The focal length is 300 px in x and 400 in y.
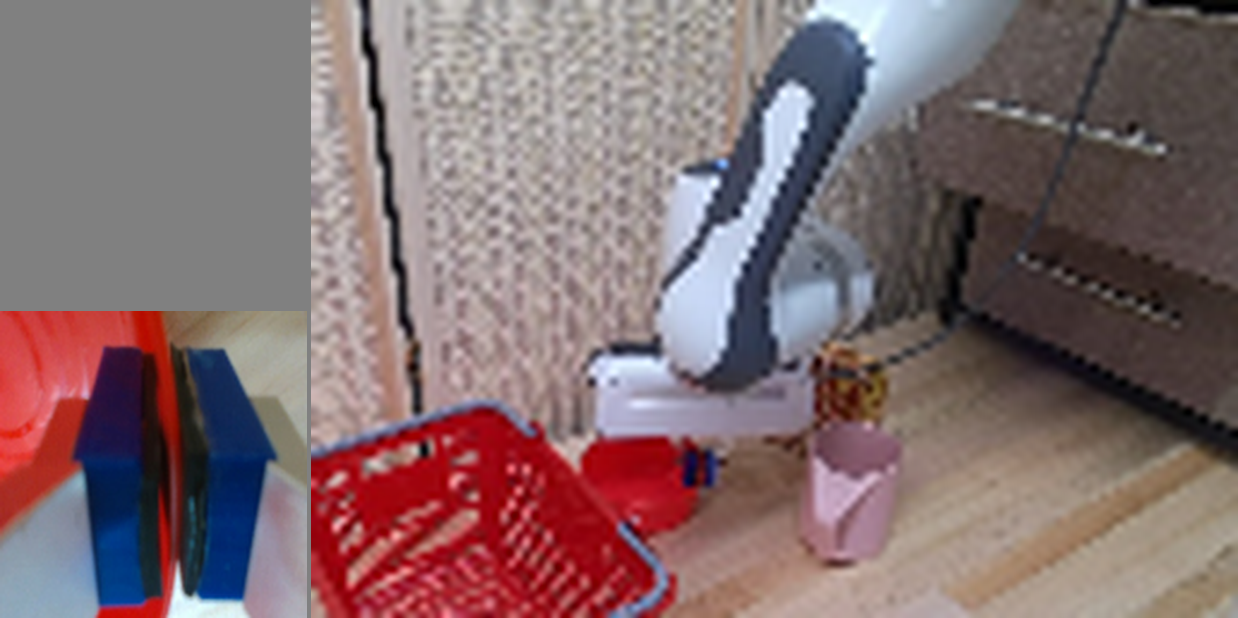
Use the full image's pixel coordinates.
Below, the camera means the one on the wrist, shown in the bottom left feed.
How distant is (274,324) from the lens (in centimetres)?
10.6

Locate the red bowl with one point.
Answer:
[37,420]

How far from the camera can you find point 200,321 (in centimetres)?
10.8

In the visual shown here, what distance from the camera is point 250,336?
109mm

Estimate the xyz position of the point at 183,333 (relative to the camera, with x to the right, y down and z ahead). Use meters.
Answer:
(0.011, -0.036, 0.109)

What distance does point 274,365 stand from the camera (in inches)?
4.41

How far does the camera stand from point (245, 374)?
0.11m

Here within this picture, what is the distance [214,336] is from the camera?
109 millimetres

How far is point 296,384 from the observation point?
0.11 metres

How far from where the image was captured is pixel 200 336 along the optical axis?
0.359ft

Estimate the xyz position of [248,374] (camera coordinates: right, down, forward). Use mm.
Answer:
(36, -25, 113)
